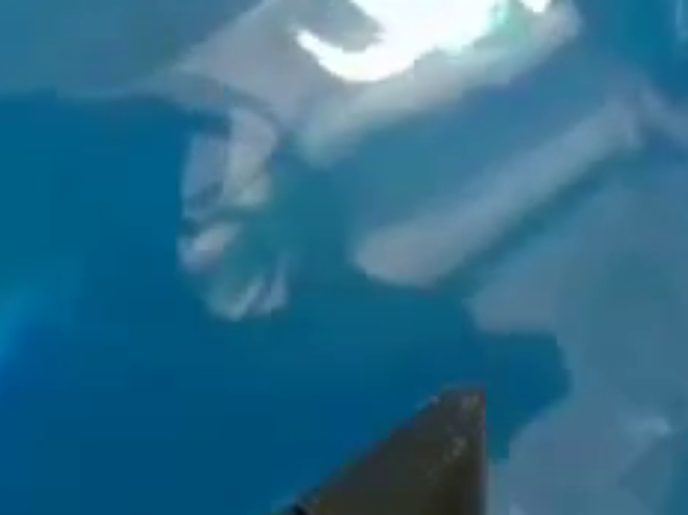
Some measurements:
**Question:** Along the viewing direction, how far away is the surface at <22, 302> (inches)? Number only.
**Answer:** 4.9

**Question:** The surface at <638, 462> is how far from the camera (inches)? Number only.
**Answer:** 5.9

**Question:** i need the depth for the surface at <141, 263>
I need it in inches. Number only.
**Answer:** 5.0

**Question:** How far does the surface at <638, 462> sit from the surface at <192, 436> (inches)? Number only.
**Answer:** 2.8

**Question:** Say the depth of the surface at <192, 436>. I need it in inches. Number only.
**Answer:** 5.1

